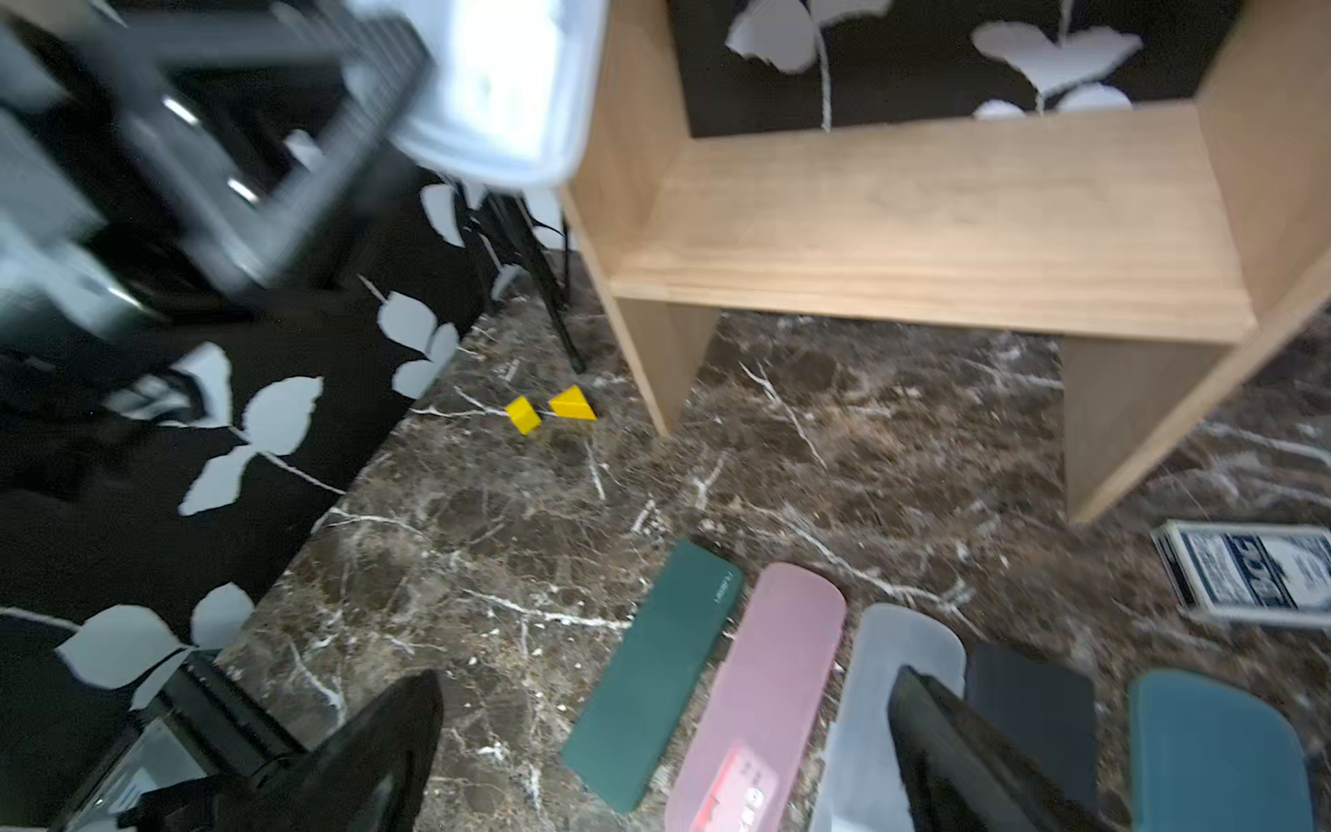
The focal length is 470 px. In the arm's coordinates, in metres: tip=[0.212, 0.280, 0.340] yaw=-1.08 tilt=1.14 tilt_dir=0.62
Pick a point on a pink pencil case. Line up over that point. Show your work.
Pink pencil case: pixel (746, 752)
Going straight down, the gripper lands at: (781, 780)
Error right in the picture ~ -0.024 m
Error up in the picture ~ 0.017 m
Picture right, in the arm's axes = (cos(yaw), sin(yaw)) = (cos(-1.08), sin(-1.08)) = (0.471, -0.882)
Picture up, in the arm's axes = (-sin(yaw), cos(yaw)) = (0.882, 0.471)
Move = error right * picture right + error up * picture up = -0.024 * (0.471, -0.882) + 0.017 * (0.882, 0.471) = (0.004, 0.029) m
New position = tip + move = (0.212, 0.280) + (0.004, 0.029) = (0.216, 0.309) m
Distance to move = sqrt(0.004**2 + 0.029**2) = 0.029 m
Already lined up (within 0.02 m)? 0.029 >= 0.02, so no
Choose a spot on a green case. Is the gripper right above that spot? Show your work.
Green case: pixel (612, 752)
Going straight down, the gripper lands at: (781, 780)
Error right in the picture ~ -0.127 m
Error up in the picture ~ 0.018 m
Picture right, in the arm's axes = (cos(yaw), sin(yaw)) = (cos(-1.08), sin(-1.08)) = (0.471, -0.882)
Picture up, in the arm's axes = (-sin(yaw), cos(yaw)) = (0.882, 0.471)
Move = error right * picture right + error up * picture up = -0.127 * (0.471, -0.882) + 0.018 * (0.882, 0.471) = (-0.044, 0.120) m
New position = tip + move = (0.212, 0.280) + (-0.044, 0.120) = (0.168, 0.400) m
Distance to move = sqrt((-0.044)**2 + 0.120**2) = 0.128 m
Lined up (within 0.02 m)? 0.128 >= 0.02, so no
